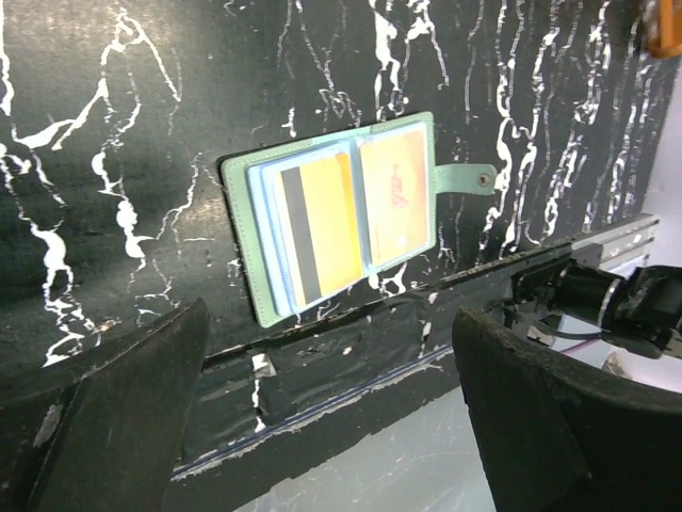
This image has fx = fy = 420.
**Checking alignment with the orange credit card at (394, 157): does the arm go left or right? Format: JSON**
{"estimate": "right"}

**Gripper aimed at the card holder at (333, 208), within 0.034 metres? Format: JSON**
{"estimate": false}

